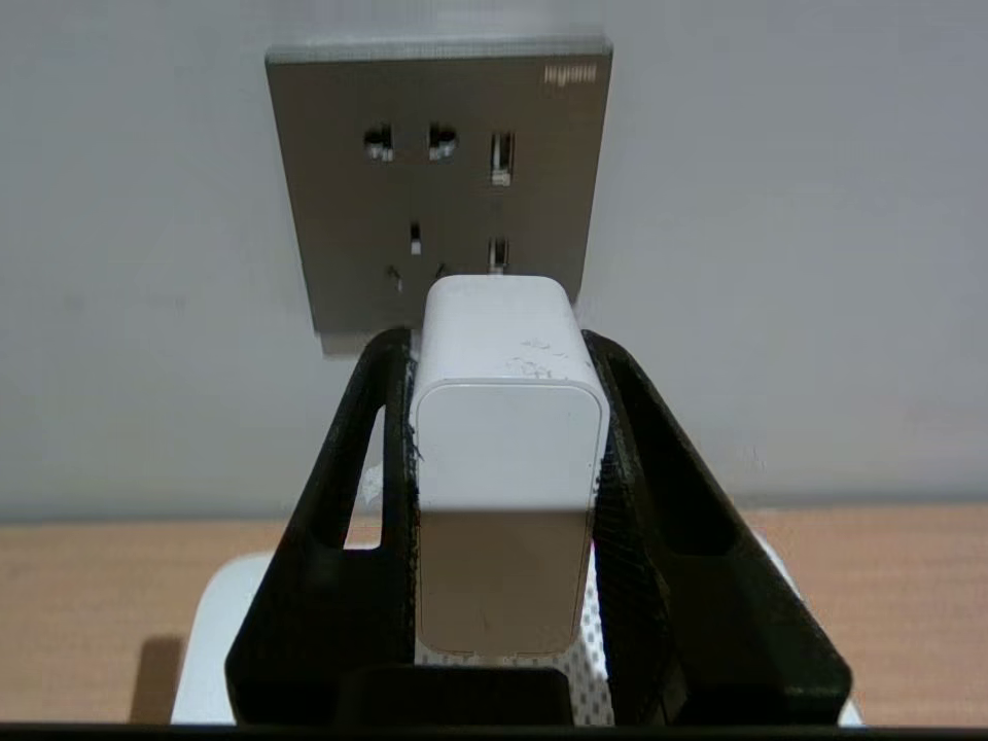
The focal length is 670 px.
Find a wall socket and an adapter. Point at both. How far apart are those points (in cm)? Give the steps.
Wall socket: pixel (438, 186), depth ≈ 17.5 cm
Adapter: pixel (508, 453), depth ≈ 8.7 cm
Offset in the image plane ≈ 6.1 cm
Depth offset = 17.5 - 8.7 = 8.8 cm
Straight-line distance = √(offset in the image plane² + depth offset²) = √(6.1² + 8.8²) = 10.7 cm
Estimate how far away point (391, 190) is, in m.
0.175
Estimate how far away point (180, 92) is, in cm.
16.4
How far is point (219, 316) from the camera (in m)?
0.202
